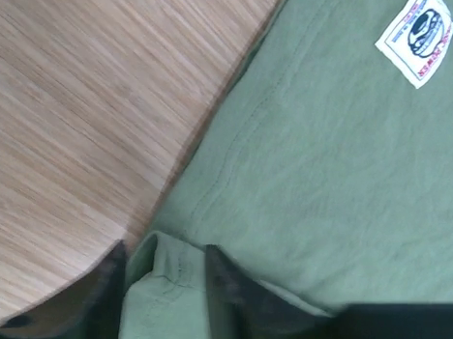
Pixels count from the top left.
Measured against the cloth at [333, 175], the small white label falls to the right in the image.
The way the small white label must go, vertically in the frame, to land at the cloth at [333, 175] is down.
